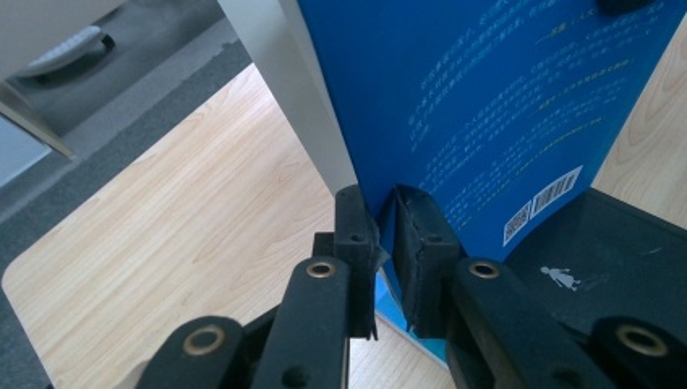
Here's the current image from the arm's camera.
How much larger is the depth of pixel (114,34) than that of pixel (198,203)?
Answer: 132.8 centimetres
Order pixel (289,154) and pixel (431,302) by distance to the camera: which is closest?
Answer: Pixel (431,302)
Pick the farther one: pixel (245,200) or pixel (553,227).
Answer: Pixel (245,200)
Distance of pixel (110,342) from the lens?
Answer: 34.2 centimetres
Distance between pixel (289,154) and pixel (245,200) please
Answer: 7.5 centimetres
